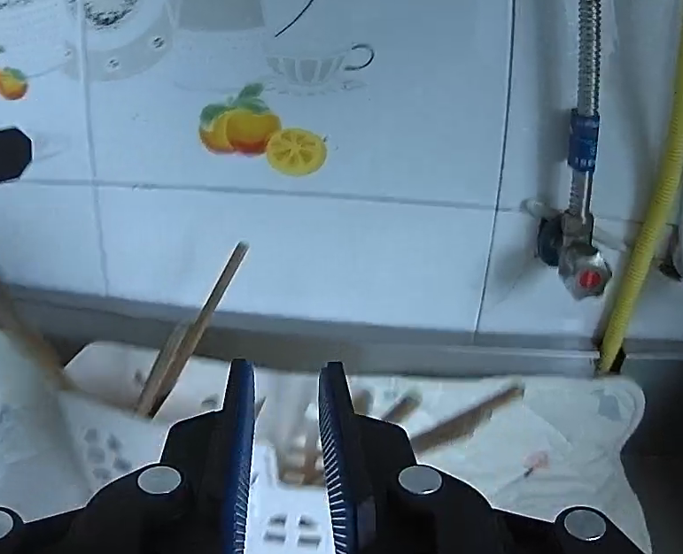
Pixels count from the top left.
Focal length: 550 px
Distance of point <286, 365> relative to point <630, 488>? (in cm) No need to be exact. around 34 centimetres
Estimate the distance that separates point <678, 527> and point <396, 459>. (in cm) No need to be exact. around 45 centimetres
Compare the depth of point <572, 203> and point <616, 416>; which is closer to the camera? point <572, 203>
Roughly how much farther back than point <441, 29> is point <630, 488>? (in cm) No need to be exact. around 7 centimetres
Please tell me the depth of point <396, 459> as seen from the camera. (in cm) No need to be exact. around 9 centimetres
